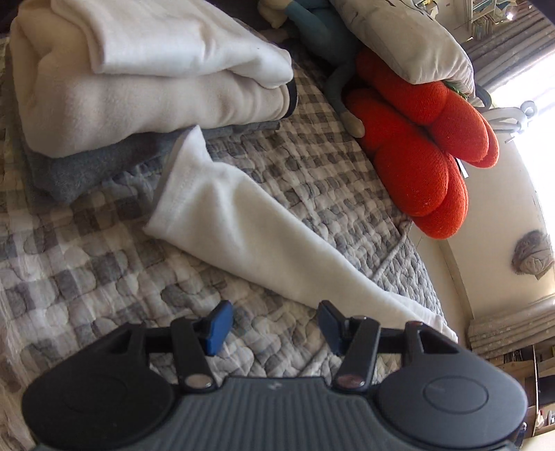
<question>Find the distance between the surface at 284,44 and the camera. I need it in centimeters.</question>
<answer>It's 40.0 centimetres away.</answer>
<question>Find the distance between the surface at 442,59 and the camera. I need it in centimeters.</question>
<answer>It's 27.4 centimetres away.</answer>
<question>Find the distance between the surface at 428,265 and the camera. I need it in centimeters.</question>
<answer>It's 160.8 centimetres away.</answer>
